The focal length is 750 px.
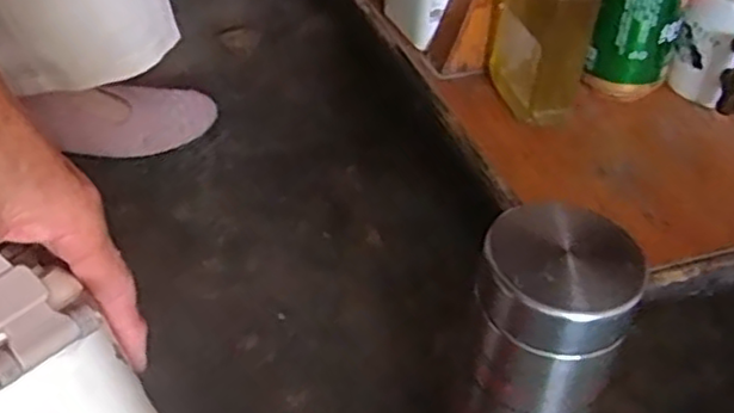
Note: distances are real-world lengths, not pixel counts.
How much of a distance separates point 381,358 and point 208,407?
0.352 feet

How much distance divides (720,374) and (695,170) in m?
0.14

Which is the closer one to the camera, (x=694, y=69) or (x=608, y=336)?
(x=608, y=336)

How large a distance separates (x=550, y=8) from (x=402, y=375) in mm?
236

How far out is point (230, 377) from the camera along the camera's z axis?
462mm

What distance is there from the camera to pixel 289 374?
0.47 metres

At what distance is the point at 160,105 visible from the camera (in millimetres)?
618

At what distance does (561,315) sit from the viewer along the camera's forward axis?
0.26 metres

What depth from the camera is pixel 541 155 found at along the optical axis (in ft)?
1.47

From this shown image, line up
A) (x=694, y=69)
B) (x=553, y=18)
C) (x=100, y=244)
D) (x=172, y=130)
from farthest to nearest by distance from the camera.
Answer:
(x=172, y=130), (x=694, y=69), (x=553, y=18), (x=100, y=244)

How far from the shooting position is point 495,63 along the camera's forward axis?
488 mm

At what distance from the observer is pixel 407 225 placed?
1.904ft

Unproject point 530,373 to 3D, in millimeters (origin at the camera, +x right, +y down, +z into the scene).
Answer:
(63, 64, 285)

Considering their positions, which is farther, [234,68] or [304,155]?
[234,68]

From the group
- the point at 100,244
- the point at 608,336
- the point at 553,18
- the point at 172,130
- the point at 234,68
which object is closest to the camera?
the point at 608,336

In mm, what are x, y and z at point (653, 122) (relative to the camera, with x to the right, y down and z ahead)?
(190, -56, 486)

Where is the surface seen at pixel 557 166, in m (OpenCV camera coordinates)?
(0.113, -0.024, 0.439)

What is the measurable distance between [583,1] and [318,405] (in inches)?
11.01

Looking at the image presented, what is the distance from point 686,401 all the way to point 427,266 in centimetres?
19.4

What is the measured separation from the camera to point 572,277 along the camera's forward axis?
0.28 m

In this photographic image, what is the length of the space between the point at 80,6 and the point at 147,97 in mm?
147

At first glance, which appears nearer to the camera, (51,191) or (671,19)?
(51,191)

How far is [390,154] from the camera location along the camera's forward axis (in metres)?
0.65
